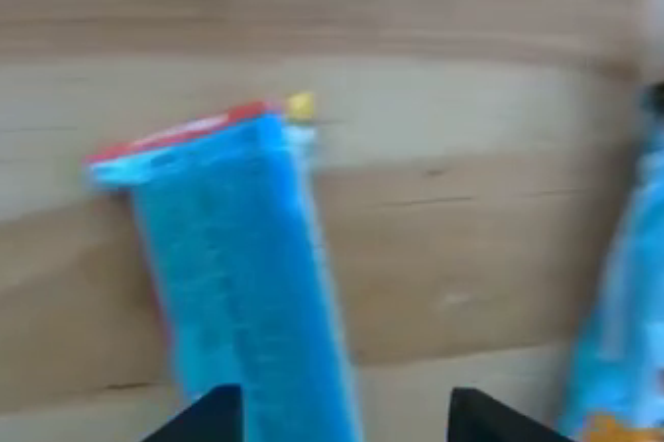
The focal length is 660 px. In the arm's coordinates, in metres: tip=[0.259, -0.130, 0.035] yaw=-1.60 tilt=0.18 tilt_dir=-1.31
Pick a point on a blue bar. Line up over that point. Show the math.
Blue bar: pixel (249, 335)
Spot straight below the gripper: (328, 379)
Gap right in the picture ≈ -0.014 m
Gap up in the picture ≈ 0.009 m
Picture right, in the arm's axes = (cos(yaw), sin(yaw)) = (cos(-1.60), sin(-1.60)) = (-0.029, -1.000)
Picture up, in the arm's axes = (-sin(yaw), cos(yaw)) = (1.000, -0.029)
Move = gap right * picture right + gap up * picture up = -0.014 * (-0.029, -1.000) + 0.009 * (1.000, -0.029) = (0.009, 0.014) m
Target = tip + move = (0.259, -0.130) + (0.009, 0.014) = (0.268, -0.116) m
Distance to move = sqrt(0.009^2 + 0.014^2) = 0.017 m
Lined up before the move (within 0.02 m)? 0.017 < 0.02, so yes
